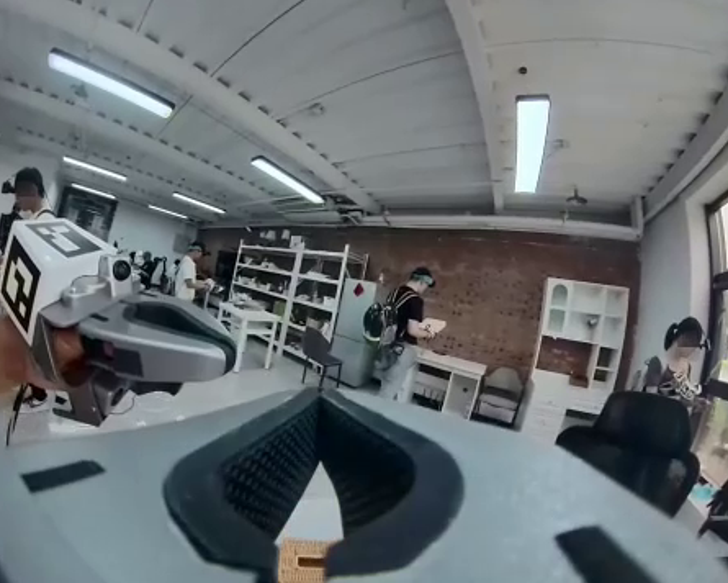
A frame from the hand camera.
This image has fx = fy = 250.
Question: Tell me which of the surface at x=471, y=74 and the surface at x=360, y=257 sits nearer to the lens.
Answer: surface at x=471, y=74

Question: Roughly how far is the surface at x=427, y=161 from the surface at x=177, y=205 in the actual scene? Use feet. Roughly is fine.
Answer: 18

Question: How long would a straight line from the surface at x=164, y=169 to the surface at x=121, y=110 be? Use feet. Roughly is fine.
Answer: 7

Question: Find the depth of the surface at x=121, y=110. Use feet. Roughly is fine.
Answer: 5

Question: the depth at the surface at x=177, y=205? Use feet. Roughly is fine.
Answer: 15

Question: If you measured from the camera, how much farther would the surface at x=164, y=169 be than the surface at x=427, y=161? Use feet. Roughly is fine.
Answer: 3

Question: What's the range from the camera to the surface at x=244, y=333? Use feet. Roughly is fine.
Answer: 10

